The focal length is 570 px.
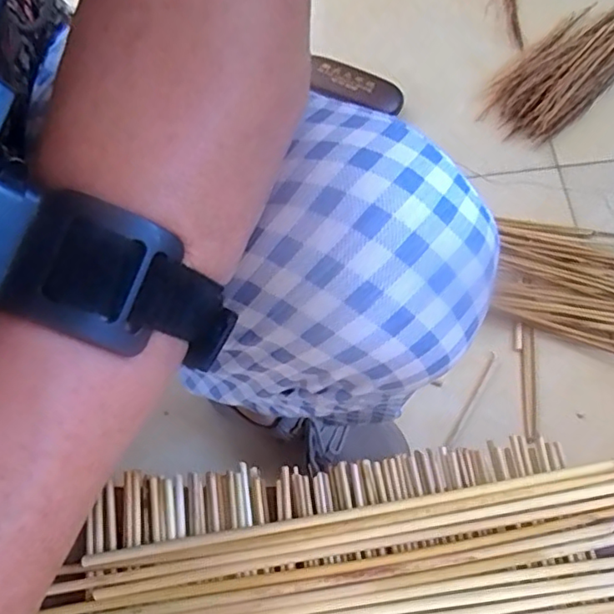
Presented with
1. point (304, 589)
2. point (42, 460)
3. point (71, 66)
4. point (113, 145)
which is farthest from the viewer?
point (304, 589)

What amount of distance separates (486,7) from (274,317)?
829 mm

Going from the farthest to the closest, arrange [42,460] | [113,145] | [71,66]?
[71,66], [113,145], [42,460]

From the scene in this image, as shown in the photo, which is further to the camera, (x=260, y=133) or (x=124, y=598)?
(x=124, y=598)

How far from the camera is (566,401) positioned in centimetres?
62.2

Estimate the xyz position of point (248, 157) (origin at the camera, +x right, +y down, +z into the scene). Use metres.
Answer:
(-0.017, -0.043, 0.174)

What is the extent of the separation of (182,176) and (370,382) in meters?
0.104

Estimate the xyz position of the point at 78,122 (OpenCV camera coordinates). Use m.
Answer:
(-0.062, -0.049, 0.161)

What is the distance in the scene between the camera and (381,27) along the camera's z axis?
2.832 ft

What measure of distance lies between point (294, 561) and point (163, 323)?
231 mm

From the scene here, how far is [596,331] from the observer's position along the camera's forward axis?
0.642 meters

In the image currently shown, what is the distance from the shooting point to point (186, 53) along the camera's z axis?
0.544 feet

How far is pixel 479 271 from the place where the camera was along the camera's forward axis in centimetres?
20.6

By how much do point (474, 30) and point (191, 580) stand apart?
2.636 feet

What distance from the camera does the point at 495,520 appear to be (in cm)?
33.6

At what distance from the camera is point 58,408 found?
0.140m

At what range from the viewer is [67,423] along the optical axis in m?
0.141

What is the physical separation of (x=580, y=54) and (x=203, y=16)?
0.764 m

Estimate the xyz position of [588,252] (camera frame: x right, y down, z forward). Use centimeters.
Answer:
(33.9, -6.2, 68.8)

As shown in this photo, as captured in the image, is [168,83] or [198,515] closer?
[168,83]

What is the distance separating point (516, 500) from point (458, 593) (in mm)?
67

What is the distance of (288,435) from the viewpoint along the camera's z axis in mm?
555
